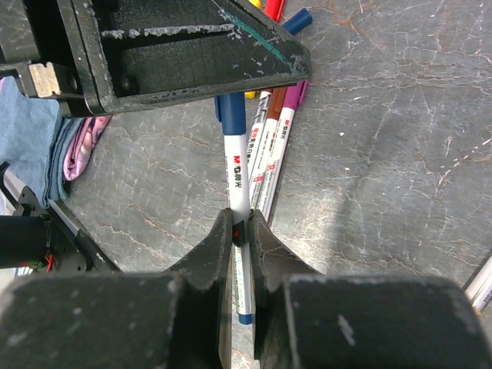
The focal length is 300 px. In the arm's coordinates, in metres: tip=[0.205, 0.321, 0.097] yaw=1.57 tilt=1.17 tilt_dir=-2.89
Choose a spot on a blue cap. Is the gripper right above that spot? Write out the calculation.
Blue cap: pixel (229, 104)
Going straight down, the gripper lands at: (302, 228)
Offset right in the picture ≈ 0.014 m (measured parallel to the ground, though from here the point appears left of the landing spot)
Offset up in the picture ≈ 0.045 m
Picture right, in the arm's axes = (cos(yaw), sin(yaw)) = (cos(1.57), sin(1.57)) = (0.001, 1.000)
Picture up, in the arm's axes = (-sin(yaw), cos(yaw)) = (-1.000, 0.001)
Move = offset right × picture right + offset up × picture up = 0.014 × (0.001, 1.000) + 0.045 × (-1.000, 0.001) = (-0.045, 0.014) m
Goal = tip + move = (0.205, 0.321) + (-0.045, 0.014) = (0.160, 0.335) m
Length of the move = √((-0.045)² + 0.014²) = 0.047 m
Lined up (within 0.02 m)? 0.047 ≥ 0.02, so no
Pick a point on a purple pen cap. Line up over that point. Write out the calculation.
Purple pen cap: pixel (294, 95)
Going straight down, the gripper lands at: (302, 228)
Offset right in the picture ≈ 0.004 m
Offset up in the picture ≈ 0.100 m
Picture right, in the arm's axes = (cos(yaw), sin(yaw)) = (cos(1.57), sin(1.57)) = (0.001, 1.000)
Picture up, in the arm's axes = (-sin(yaw), cos(yaw)) = (-1.000, 0.001)
Move = offset right × picture right + offset up × picture up = 0.004 × (0.001, 1.000) + 0.100 × (-1.000, 0.001) = (-0.100, 0.004) m
Goal = tip + move = (0.205, 0.321) + (-0.100, 0.004) = (0.105, 0.325) m
Length of the move = √((-0.100)² + 0.004²) = 0.100 m
Lined up before the move (within 0.02 m)? 0.100 ≥ 0.02, so no
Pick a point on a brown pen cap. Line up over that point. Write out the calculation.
Brown pen cap: pixel (275, 107)
Going straight down, the gripper lands at: (302, 228)
Offset right in the picture ≈ -0.012 m
Offset up in the picture ≈ 0.094 m
Picture right, in the arm's axes = (cos(yaw), sin(yaw)) = (cos(1.57), sin(1.57)) = (0.001, 1.000)
Picture up, in the arm's axes = (-sin(yaw), cos(yaw)) = (-1.000, 0.001)
Move = offset right × picture right + offset up × picture up = -0.012 × (0.001, 1.000) + 0.094 × (-1.000, 0.001) = (-0.094, -0.012) m
Goal = tip + move = (0.205, 0.321) + (-0.094, -0.012) = (0.111, 0.309) m
Length of the move = √((-0.094)² + (-0.012)²) = 0.095 m
Lined up before the move (within 0.02 m)? 0.095 ≥ 0.02, so no
